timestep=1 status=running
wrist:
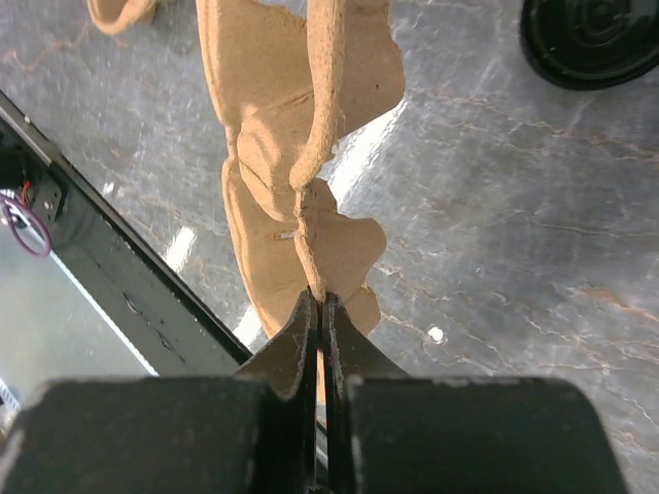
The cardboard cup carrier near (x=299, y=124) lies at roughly 5.3 inches from the camera.
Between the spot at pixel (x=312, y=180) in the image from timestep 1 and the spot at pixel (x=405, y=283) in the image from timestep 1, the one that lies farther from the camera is the spot at pixel (x=405, y=283) in the image from timestep 1.
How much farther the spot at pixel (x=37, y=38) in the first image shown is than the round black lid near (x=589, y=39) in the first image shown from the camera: 10.8 inches.
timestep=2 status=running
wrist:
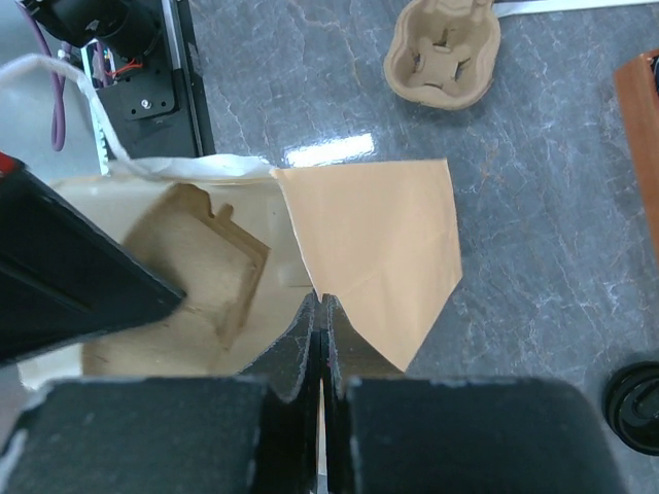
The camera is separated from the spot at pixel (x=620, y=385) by 15.4 inches.
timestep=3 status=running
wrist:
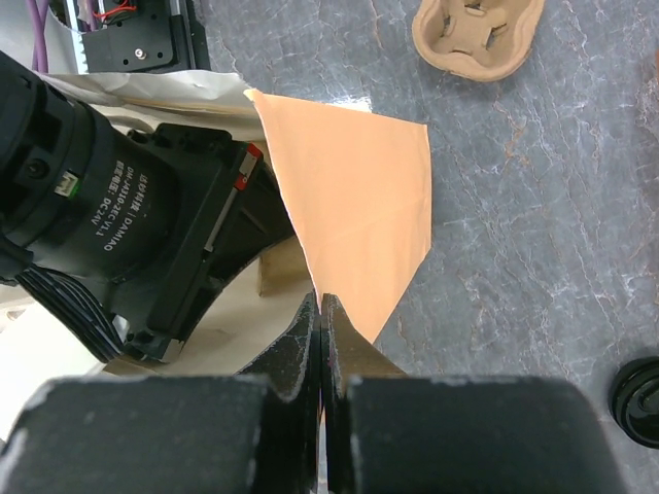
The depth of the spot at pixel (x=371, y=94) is 16.4 inches.
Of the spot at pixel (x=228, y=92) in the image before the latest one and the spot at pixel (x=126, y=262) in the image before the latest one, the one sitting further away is the spot at pixel (x=228, y=92) in the image before the latest one.
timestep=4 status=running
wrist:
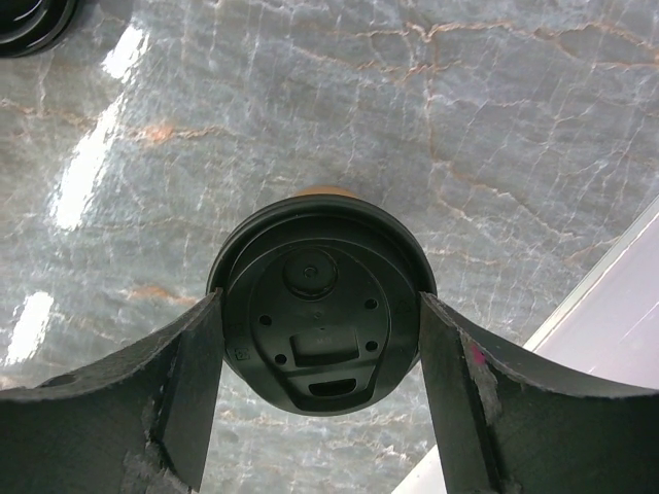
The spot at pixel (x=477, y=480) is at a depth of 3.6 inches.
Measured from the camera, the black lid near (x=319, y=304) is 5.6 inches away.
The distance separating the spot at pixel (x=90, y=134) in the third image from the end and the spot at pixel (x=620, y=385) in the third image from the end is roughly 26.0 inches.
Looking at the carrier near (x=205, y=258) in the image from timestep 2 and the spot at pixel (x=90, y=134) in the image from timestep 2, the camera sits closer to the carrier near (x=205, y=258) in the image from timestep 2.
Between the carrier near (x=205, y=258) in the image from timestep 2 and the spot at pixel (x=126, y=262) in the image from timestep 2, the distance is 1.5 inches.
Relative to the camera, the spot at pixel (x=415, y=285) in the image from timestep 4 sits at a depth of 5.7 inches.
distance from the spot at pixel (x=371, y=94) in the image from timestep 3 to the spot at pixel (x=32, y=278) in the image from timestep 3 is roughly 14.0 inches
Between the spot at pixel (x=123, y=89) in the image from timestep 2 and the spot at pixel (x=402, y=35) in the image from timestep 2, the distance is 13.3 inches.
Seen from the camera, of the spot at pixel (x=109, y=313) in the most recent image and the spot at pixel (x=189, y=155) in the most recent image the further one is the spot at pixel (x=109, y=313) in the most recent image.
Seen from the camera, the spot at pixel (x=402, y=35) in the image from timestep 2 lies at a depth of 15.7 inches.
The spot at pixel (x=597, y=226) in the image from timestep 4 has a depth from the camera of 9.5 inches.
